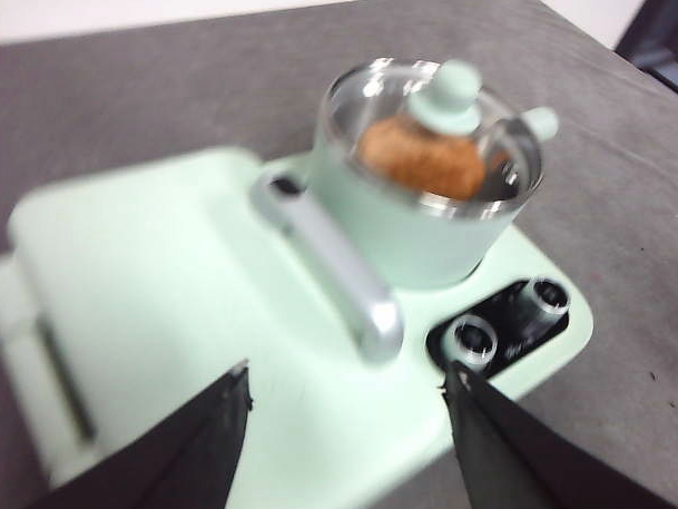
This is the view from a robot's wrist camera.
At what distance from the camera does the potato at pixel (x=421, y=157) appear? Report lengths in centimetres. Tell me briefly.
From the viewpoint of this photo, the potato at pixel (x=421, y=157) is 34.4 centimetres away.
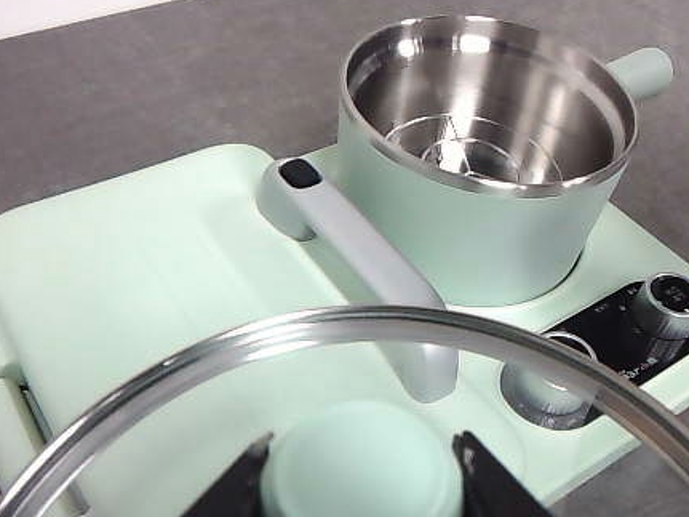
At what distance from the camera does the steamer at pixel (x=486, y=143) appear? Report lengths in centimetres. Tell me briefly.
From the viewpoint of this photo, the steamer at pixel (x=486, y=143) is 44.9 centimetres away.
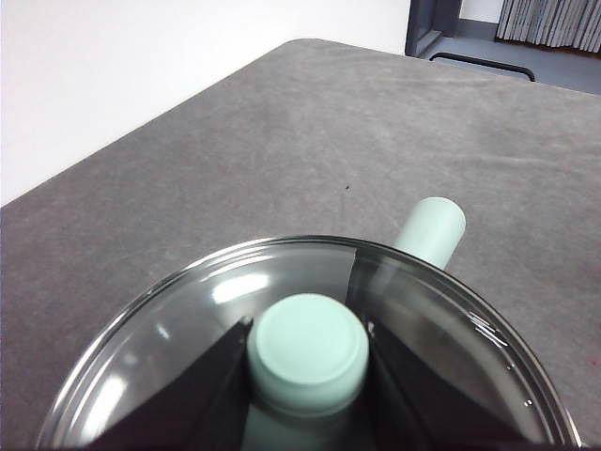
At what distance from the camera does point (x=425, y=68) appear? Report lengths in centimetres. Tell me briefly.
From the viewpoint of this photo, point (x=425, y=68) is 67.5 centimetres away.
